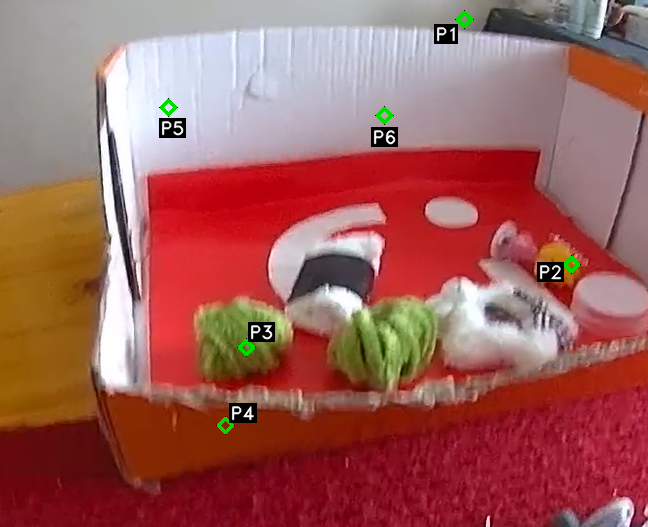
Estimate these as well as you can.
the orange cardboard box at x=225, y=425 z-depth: 6.9 inches
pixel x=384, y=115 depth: 14.6 inches
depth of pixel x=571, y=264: 11.4 inches
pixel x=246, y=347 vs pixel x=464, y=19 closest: Pixel x=246, y=347
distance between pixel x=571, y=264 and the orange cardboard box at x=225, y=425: 7.9 inches
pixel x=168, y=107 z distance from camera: 12.9 inches
